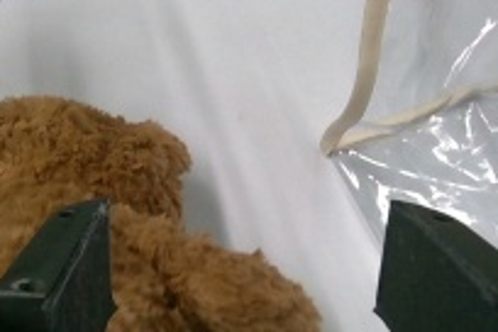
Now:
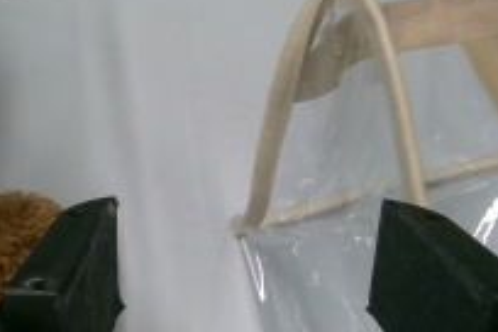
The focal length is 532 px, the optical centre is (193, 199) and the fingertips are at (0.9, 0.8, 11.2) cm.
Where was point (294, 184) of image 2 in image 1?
[376, 104]
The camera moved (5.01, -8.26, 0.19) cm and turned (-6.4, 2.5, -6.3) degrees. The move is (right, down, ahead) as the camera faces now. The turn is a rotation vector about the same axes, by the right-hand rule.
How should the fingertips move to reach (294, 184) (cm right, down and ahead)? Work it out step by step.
In image 1: (376, 104)
Lens distortion: small
With the camera's turn undone = (376, 104) rotated by (6.4, -2.5, 6.3) degrees = (367, 63)
Parallax in y = 63 - 184 = -121 px
Pixels from centre = 63 - 199 = -136 px
Depth = (focal length * move down - pixels from centre * move ahead) / parallax = (532 * (-8.26) - (-136) * 0.19) / (-121) = (-4394.32 - (-25.84)) / (-121) = -4368.48 / (-121) = 36.1 cm
Right of the camera = (x - centre x) * depth / focal length = (294 - 193) * 36.1 / 532 = 6.9 cm
Down from the camera = (y - centre y) * depth / focal length = (184 - 199) * 36.1 / 532 = -1.0 cm
From the fingertips = (right, down, depth) - fingertips = (6.9, -1.0, 36.1) - (0.9, 0.8, 11.2) = (6.0, -1.8, 24.9) cm
If I closed now, would that point be between the fingertips? no
